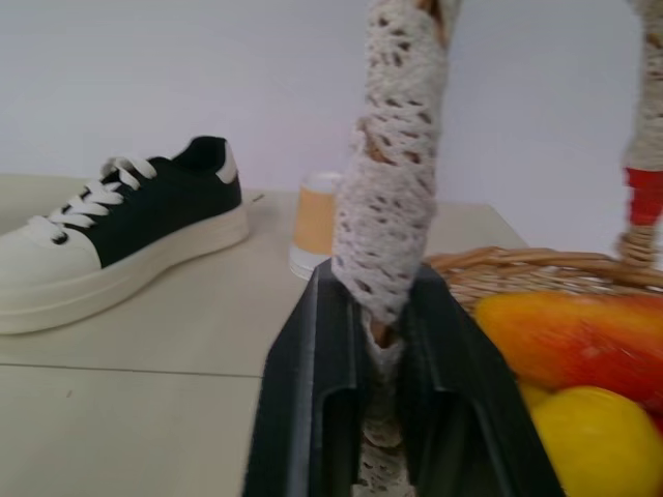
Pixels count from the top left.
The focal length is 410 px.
Prompt: Looking at this photo, what's the depth of the yellow-and-red mango seen at (565,335)?
Response: about 20.2 cm

Prompt: Figure out whether the spot at pixel (320,283) or the yellow lemon seen at (596,440) is nearer the camera.
Response: the spot at pixel (320,283)

Prompt: Give the depth of the spot at pixel (577,288) relative to the camera.
Response: about 23.9 cm

